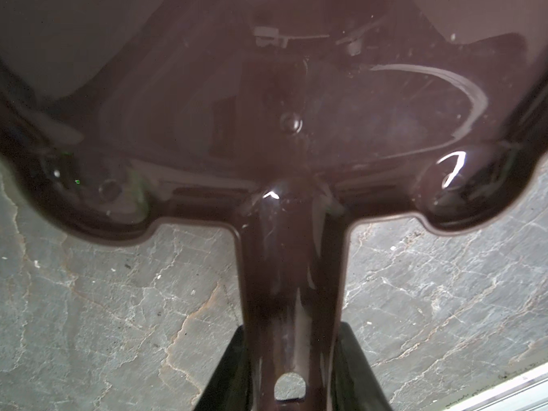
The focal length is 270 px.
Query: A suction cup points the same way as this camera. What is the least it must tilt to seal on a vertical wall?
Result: 57 degrees
